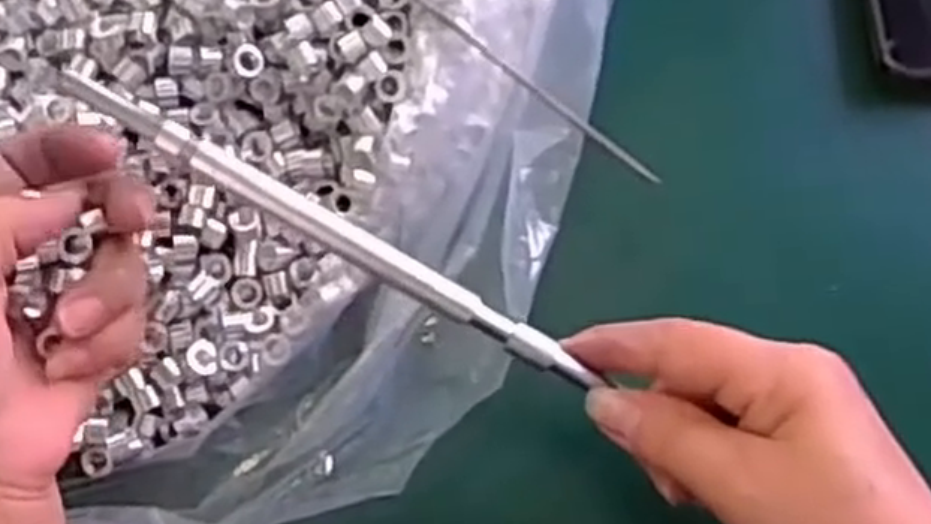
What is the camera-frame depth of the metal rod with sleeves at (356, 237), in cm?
37.1
